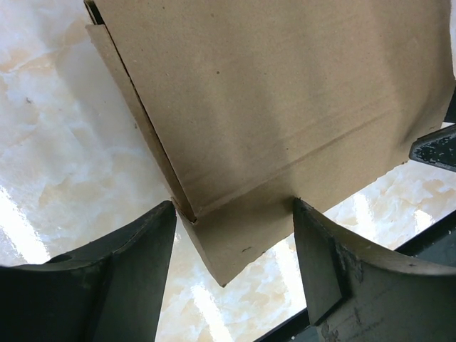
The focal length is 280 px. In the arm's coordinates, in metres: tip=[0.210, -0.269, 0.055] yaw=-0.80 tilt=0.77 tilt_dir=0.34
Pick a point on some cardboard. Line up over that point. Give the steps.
Cardboard: at (265, 103)
Going straight down, the gripper lands at: (233, 207)
Offset right in the picture ≈ 0.008 m
Offset up in the picture ≈ 0.052 m
Picture right, in the arm's axes = (cos(yaw), sin(yaw)) = (cos(-0.80), sin(-0.80)) = (0.697, -0.717)
Picture up, in the arm's axes = (-sin(yaw), cos(yaw)) = (0.717, 0.697)
Move = offset right · picture right + offset up · picture up = 0.008 · (0.697, -0.717) + 0.052 · (0.717, 0.697) = (0.043, 0.031) m
Goal = tip + move = (0.210, -0.269) + (0.043, 0.031) = (0.253, -0.238) m
Length of the move = √(0.043² + 0.031²) = 0.053 m
Already lined up (within 0.02 m)? 0.053 ≥ 0.02, so no
